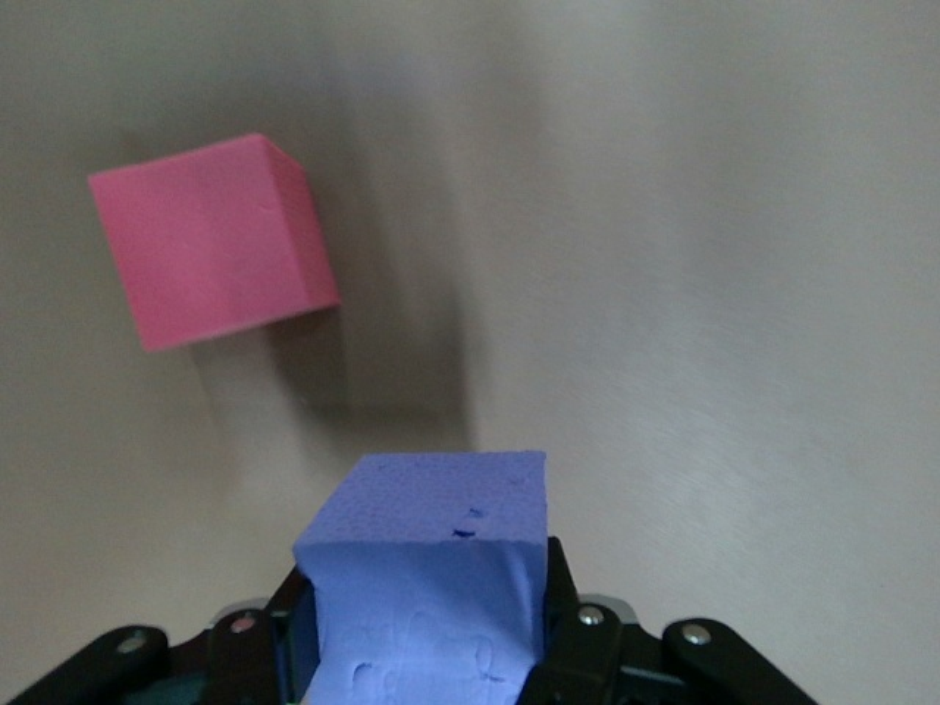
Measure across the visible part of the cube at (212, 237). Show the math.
Real size ≈ 6.0 cm
Opposite edges: (190, 151), (237, 329)
Apparent size = √((237 − 190)² + (329 − 151)²) = 184 px
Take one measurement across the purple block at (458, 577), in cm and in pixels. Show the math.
Real size ≈ 5.4 cm
Opposite edges: (310, 577), (545, 577)
Apparent size = 545 − 310 = 235 px
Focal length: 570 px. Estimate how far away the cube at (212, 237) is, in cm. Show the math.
Distance from the camera = focal length × real size / apparent size = 570 × 6.0 / 184 = 18.6 cm
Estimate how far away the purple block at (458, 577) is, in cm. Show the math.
Distance from the camera = focal length × real size / apparent size = 570 × 5.4 / 235 = 13.1 cm
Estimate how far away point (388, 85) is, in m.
0.238
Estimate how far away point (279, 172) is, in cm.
19.6
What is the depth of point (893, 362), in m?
0.240
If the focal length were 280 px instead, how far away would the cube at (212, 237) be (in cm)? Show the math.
Distance from the camera = focal length × real size / apparent size = 280 × 6.0 / 184 = 9.1 cm
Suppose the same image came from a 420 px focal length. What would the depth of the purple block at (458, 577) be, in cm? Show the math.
Distance from the camera = focal length × real size / apparent size = 420 × 5.4 / 235 = 9.7 cm
